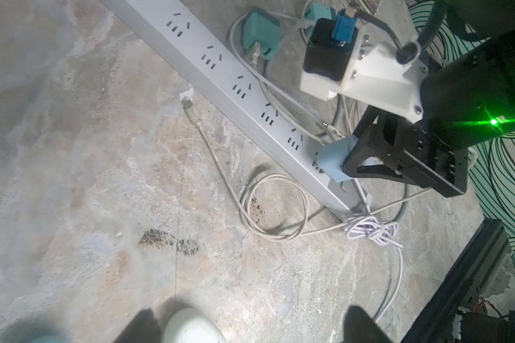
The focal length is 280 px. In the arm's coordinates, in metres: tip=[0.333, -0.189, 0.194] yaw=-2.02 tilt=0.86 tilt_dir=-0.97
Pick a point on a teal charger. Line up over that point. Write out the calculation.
Teal charger: pixel (260, 34)
Spot straight below the gripper: (143, 265)
Offset right in the picture ≈ 0.104 m
Offset up in the picture ≈ 0.240 m
Picture right, in the arm's axes = (cos(yaw), sin(yaw)) = (cos(-2.02), sin(-2.02)) = (-0.434, -0.901)
Picture up, in the arm's axes = (-sin(yaw), cos(yaw)) = (0.901, -0.434)
Move = offset right · picture right + offset up · picture up = 0.104 · (-0.434, -0.901) + 0.240 · (0.901, -0.434) = (0.171, -0.198) m
Target = tip + move = (0.333, -0.189) + (0.171, -0.198) = (0.504, -0.387) m
Length of the move = √(0.171² + (-0.198)²) = 0.262 m
Lined up before the move (within 0.02 m)? 0.262 ≥ 0.02, so no
